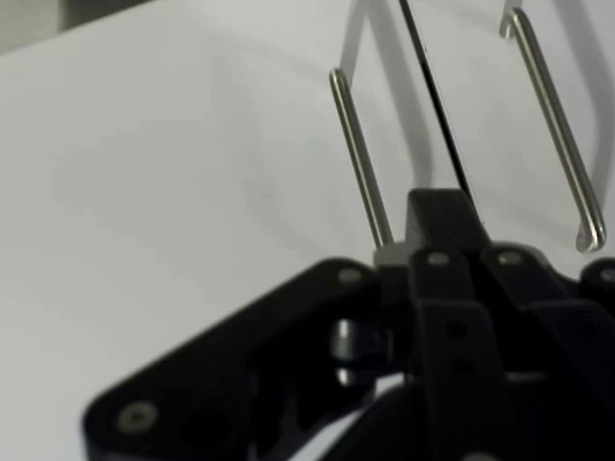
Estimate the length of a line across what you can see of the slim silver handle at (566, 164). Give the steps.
True size ~ 11.0 cm
Edges: (511, 9), (596, 249)
Size in pixels = sqrt((596 - 511)**2 + (249 - 9)**2) = 255 px
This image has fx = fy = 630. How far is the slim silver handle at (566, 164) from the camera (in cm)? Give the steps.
Distance = focal length * true size / size in pixels = 630 * 11.0 / 255 = 27.2 cm
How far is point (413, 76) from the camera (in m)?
0.300
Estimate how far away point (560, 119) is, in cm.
26.5
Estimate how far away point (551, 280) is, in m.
0.120
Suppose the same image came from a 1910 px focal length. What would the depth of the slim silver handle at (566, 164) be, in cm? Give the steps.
Distance = focal length * true size / size in pixels = 1910 * 11.0 / 255 = 82.4 cm
